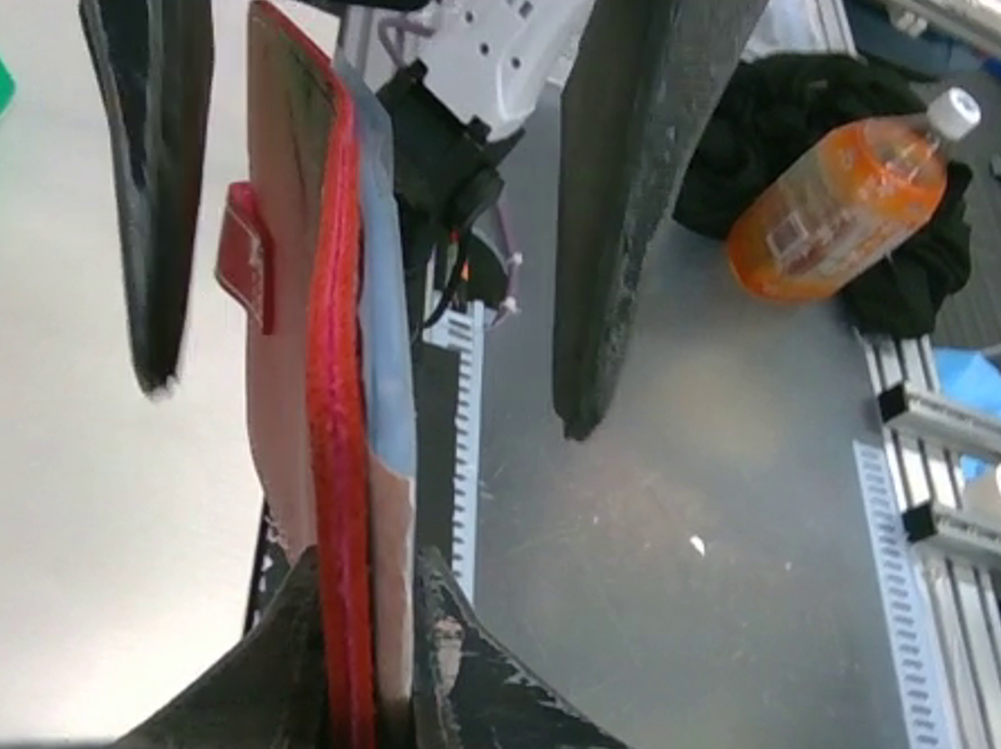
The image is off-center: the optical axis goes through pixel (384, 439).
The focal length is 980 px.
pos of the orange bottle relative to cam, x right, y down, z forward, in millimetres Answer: [346, -177, 721]
